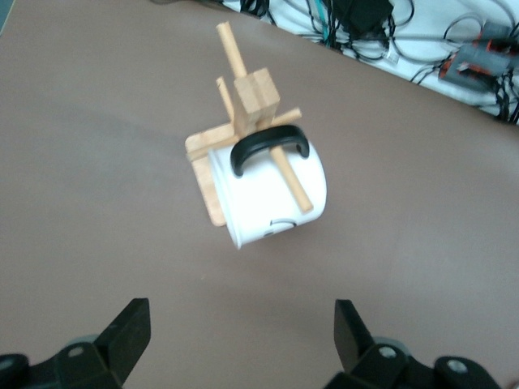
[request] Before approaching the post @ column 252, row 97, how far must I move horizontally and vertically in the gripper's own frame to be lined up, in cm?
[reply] Right by 0.4 cm, then up by 12.6 cm.
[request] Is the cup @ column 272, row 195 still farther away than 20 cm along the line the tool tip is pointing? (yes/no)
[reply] No.
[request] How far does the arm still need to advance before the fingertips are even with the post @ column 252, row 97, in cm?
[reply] 6.0 cm.
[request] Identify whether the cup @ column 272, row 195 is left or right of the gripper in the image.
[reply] Right.
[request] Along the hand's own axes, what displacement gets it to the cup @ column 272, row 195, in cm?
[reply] Right by 1.8 cm, then up by 5.6 cm, then forward by 9.1 cm.
